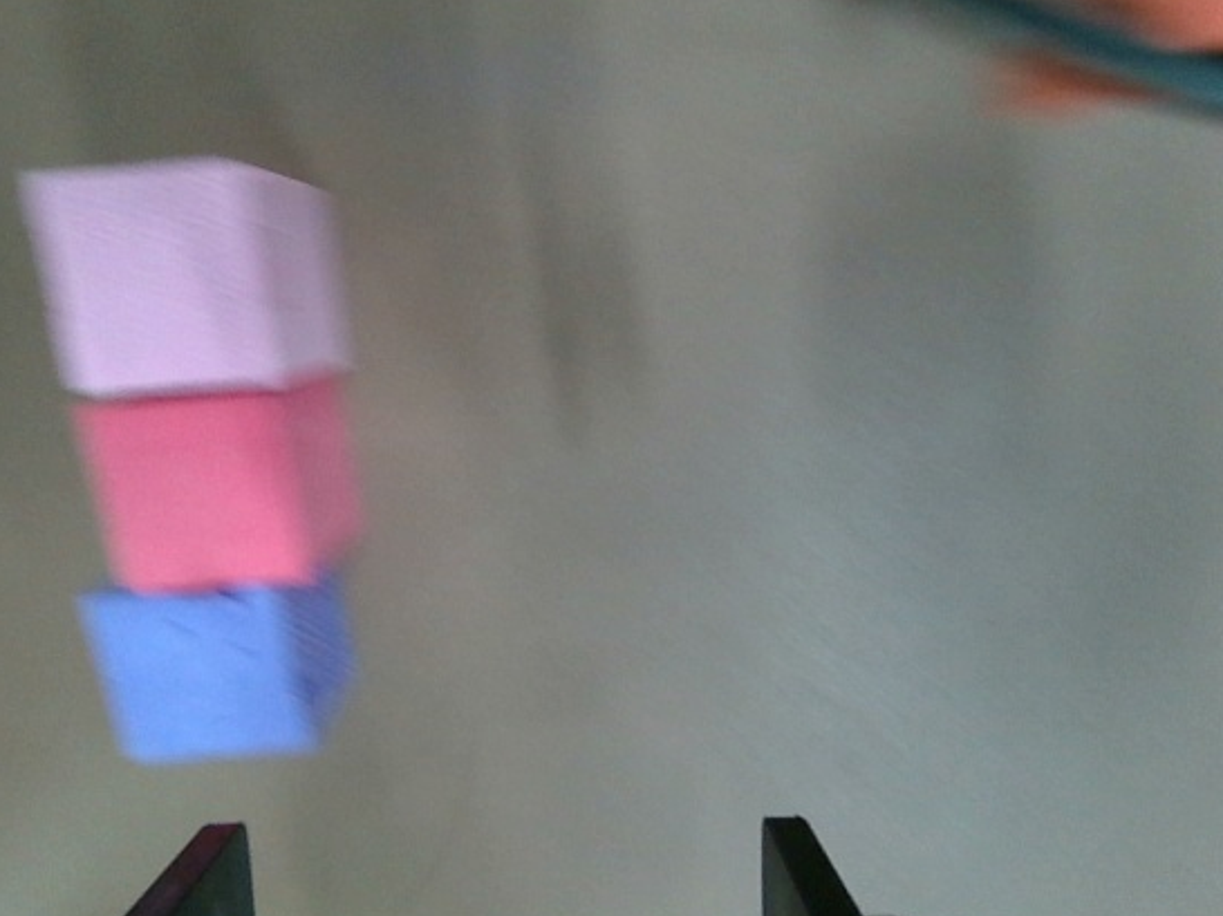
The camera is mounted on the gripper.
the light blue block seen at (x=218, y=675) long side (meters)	0.085
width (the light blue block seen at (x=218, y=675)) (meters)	0.054
